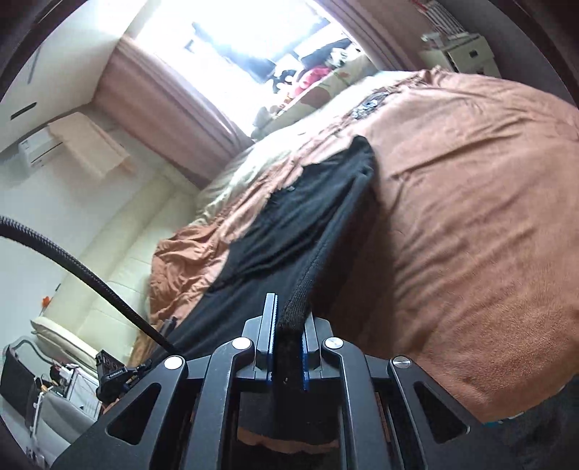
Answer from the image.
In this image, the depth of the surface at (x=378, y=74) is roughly 1104mm.
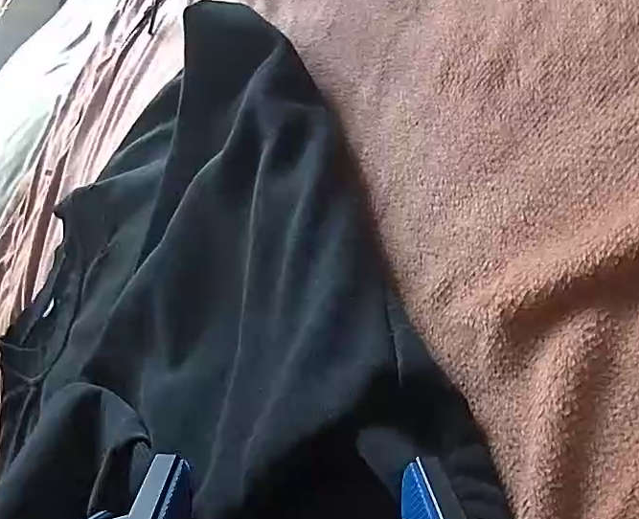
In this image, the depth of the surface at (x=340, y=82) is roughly 236mm.
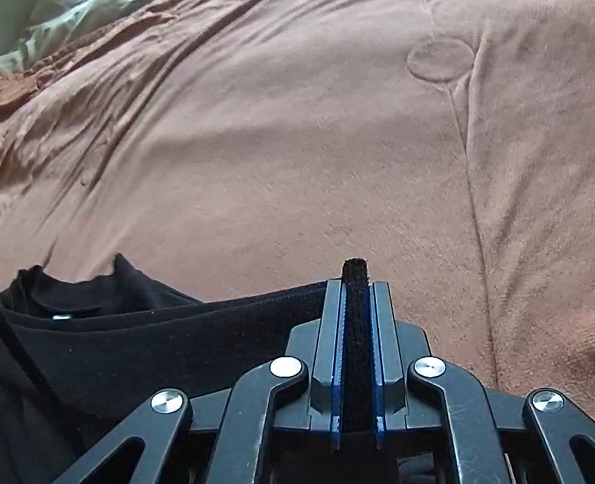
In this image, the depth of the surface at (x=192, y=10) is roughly 536mm.
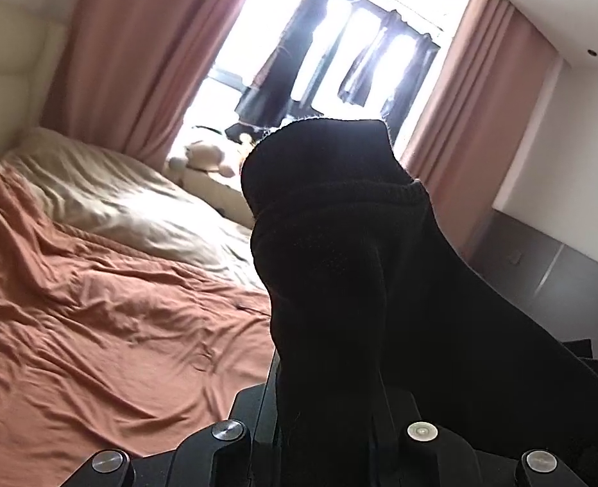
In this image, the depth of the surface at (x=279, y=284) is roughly 93mm.
